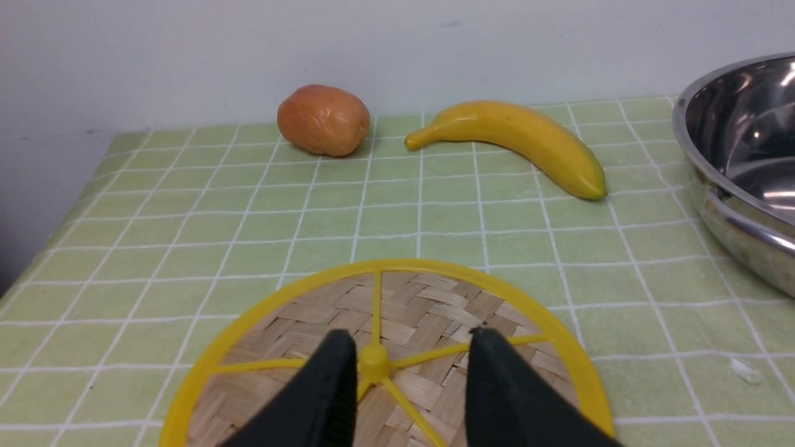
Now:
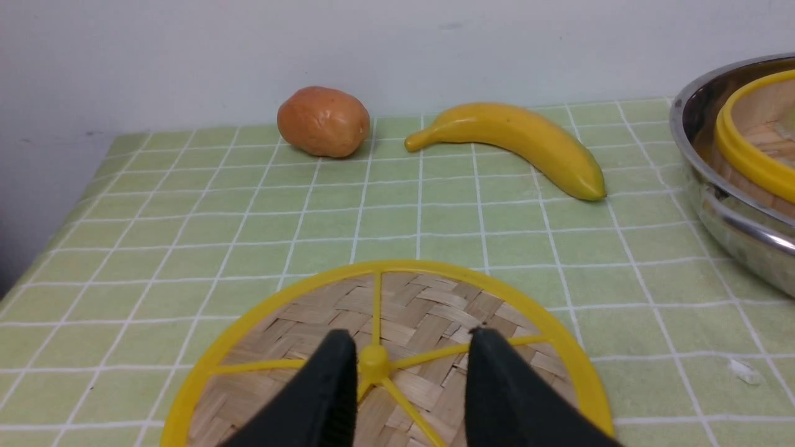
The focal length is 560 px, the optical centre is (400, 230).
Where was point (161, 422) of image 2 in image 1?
[160, 422]
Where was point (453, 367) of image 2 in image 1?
[453, 367]
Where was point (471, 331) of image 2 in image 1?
[471, 331]
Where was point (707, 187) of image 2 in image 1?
[709, 187]
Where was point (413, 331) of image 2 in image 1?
[414, 331]
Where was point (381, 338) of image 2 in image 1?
[381, 337]
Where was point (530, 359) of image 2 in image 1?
[531, 358]
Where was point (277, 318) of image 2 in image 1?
[276, 317]
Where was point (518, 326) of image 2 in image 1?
[518, 326]
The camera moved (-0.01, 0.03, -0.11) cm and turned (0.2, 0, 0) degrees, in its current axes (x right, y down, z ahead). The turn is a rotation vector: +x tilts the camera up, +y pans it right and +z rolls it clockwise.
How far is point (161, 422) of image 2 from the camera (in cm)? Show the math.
Same point in image 1: (160, 422)
Lens distortion: small
With the camera's turn undone = (160, 422) rotated by (-0.2, 0, 0) degrees = (160, 424)
Disparity in y = 424 - 422 = 2 px, too small to triangulate
Depth ≈ 27.3 cm
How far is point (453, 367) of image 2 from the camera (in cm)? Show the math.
Same point in image 1: (453, 367)
Lens distortion: small
With the camera's turn undone = (453, 367) rotated by (-0.2, 0, 0) degrees = (453, 369)
Disparity in y = 369 - 367 = 2 px, too small to triangulate
Depth ≈ 27.5 cm
